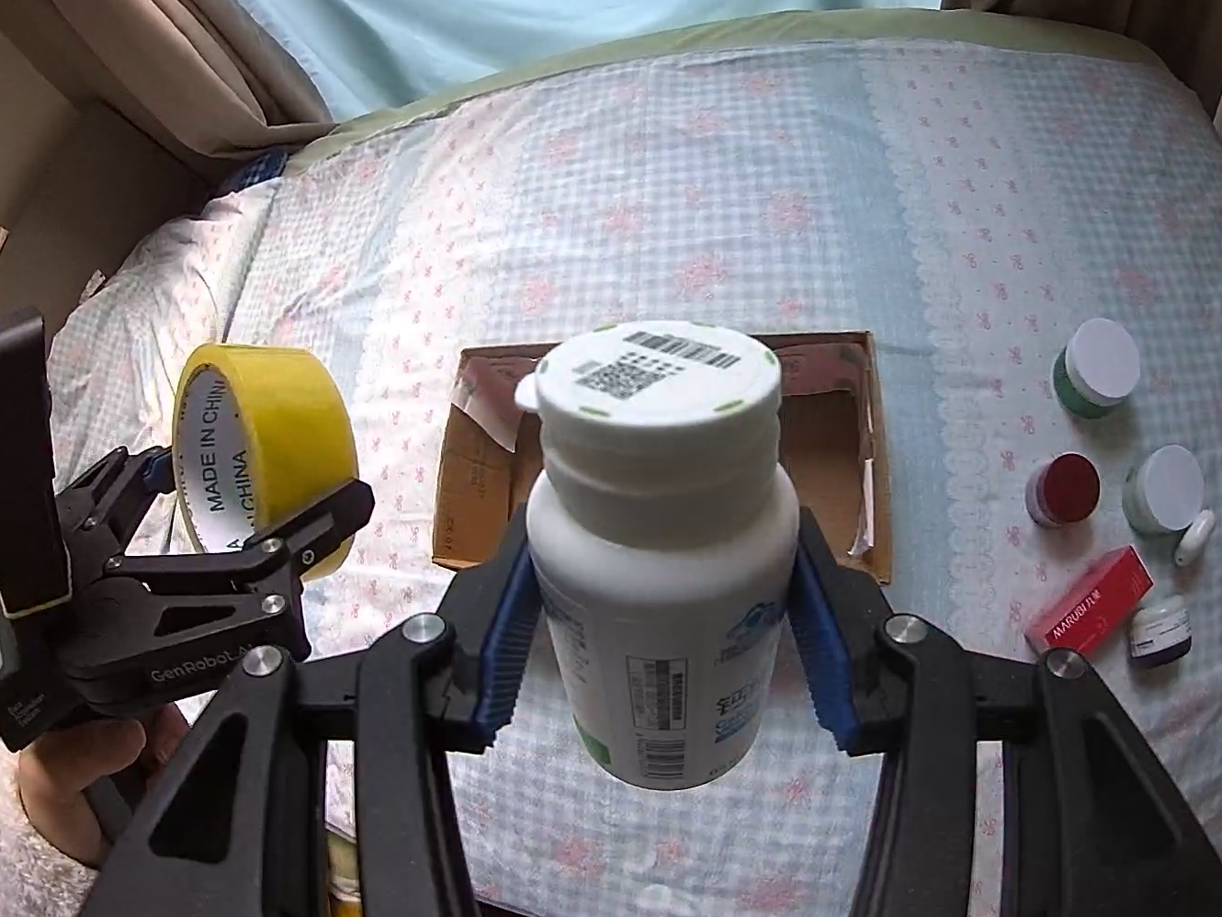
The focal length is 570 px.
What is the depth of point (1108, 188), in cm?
42.8
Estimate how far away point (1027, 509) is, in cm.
36.9
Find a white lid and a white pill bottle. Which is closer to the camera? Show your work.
White lid: at (1100, 352), depth ≈ 34.3 cm
White pill bottle: at (661, 510), depth ≈ 8.0 cm
Depths: 8.0 < 34.3
Answer: white pill bottle
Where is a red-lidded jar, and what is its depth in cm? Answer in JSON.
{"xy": [1064, 489], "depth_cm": 33.4}
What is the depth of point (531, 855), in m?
0.345
